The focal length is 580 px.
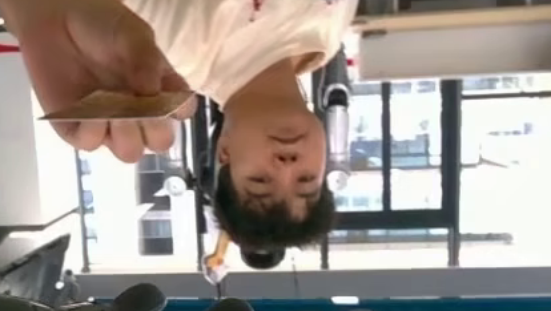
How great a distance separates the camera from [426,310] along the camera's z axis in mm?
4351

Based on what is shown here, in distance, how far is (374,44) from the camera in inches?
116.45

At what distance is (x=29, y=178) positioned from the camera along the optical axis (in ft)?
16.343

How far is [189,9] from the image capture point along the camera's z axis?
0.837 m

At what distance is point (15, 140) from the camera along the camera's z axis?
16.178 feet

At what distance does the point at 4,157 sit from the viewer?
194.46 inches

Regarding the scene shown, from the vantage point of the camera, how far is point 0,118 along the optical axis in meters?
4.898
